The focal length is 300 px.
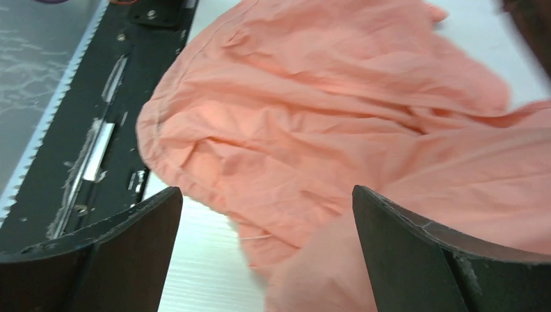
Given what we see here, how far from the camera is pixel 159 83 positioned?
1.175 feet

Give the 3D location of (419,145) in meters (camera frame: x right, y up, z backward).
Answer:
(0.143, 0.010, -0.299)

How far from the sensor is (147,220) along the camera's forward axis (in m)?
0.105

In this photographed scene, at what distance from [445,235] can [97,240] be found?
9.6 centimetres

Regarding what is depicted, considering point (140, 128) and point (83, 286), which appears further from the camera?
point (140, 128)

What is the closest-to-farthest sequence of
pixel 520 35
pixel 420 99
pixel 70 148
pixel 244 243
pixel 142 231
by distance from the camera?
1. pixel 142 231
2. pixel 520 35
3. pixel 244 243
4. pixel 70 148
5. pixel 420 99

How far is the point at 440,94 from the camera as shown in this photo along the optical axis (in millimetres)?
336

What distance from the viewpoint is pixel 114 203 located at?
0.959ft

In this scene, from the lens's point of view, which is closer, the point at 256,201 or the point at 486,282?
the point at 486,282

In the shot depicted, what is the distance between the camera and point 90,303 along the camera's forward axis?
7.2 cm

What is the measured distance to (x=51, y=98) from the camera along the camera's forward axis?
1.106ft

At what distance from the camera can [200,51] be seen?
391 mm

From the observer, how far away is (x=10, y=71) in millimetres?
349

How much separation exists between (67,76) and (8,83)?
0.063m

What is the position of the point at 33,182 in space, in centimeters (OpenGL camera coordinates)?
(-23.9, -2.6, -29.0)

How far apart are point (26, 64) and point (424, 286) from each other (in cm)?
46.2

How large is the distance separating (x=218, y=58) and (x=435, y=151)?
0.897ft

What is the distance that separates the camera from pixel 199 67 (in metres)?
0.371

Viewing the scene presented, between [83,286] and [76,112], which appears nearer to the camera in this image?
[83,286]

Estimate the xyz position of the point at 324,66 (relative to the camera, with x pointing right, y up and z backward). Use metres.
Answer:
(0.058, 0.106, -0.356)

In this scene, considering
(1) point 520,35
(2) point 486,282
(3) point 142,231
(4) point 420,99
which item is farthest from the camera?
(4) point 420,99

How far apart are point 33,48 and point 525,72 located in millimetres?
666

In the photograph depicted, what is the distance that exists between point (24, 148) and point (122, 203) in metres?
0.125
